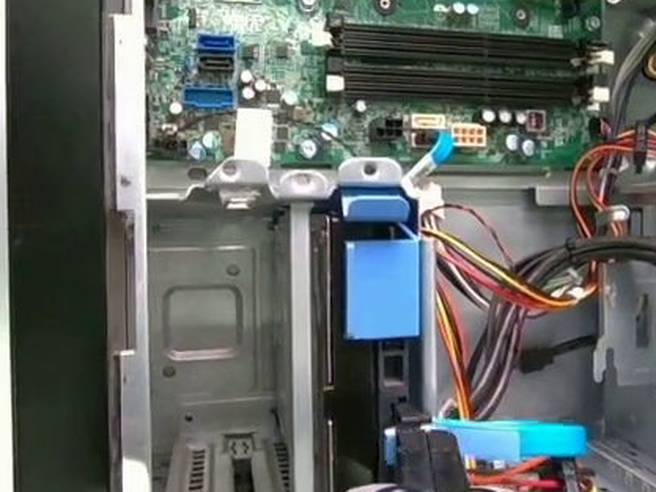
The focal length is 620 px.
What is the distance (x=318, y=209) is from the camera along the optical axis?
16.9 centimetres

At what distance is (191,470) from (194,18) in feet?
0.66

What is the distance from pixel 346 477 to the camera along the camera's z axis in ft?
0.56

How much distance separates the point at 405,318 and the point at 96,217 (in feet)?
0.26

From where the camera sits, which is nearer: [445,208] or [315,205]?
[315,205]

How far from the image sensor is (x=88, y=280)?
139 millimetres

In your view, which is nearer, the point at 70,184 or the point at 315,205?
the point at 70,184

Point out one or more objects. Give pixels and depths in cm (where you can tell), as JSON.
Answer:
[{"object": "blue flat cable", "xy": [513, 439]}, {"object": "disk", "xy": [386, 290], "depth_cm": 16.7}]

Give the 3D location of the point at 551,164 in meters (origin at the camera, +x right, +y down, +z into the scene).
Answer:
(0.121, -0.044, 0.326)

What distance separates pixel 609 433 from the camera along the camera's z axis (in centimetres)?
34.0

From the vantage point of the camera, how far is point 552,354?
13.44 inches

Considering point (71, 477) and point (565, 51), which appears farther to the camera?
point (565, 51)

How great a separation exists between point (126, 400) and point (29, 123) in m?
0.06

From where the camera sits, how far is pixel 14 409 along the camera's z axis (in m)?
0.14

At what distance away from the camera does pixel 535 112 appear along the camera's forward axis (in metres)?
0.32

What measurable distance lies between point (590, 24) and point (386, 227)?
0.23 meters

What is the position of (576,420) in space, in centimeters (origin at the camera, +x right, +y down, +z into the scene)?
(14.3, 10.1, 35.0)

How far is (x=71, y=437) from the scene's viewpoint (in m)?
0.14
